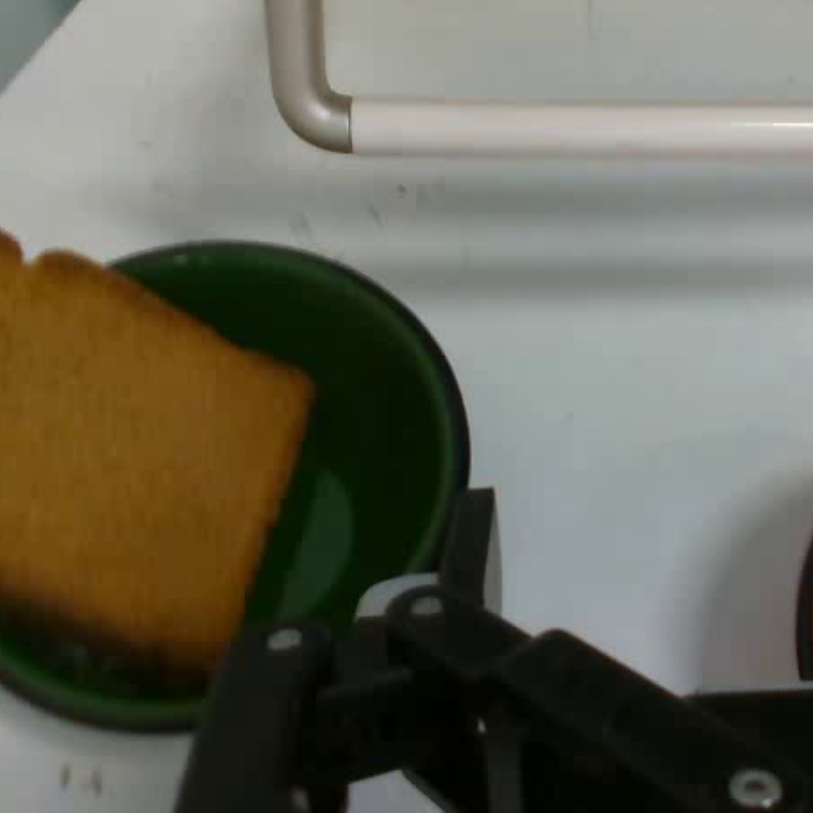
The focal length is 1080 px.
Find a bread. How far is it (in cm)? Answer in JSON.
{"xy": [143, 438], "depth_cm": 32.4}
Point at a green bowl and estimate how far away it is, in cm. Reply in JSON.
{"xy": [377, 483], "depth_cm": 36.2}
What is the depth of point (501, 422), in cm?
39.3
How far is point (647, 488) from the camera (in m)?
0.384
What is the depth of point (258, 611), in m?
0.355
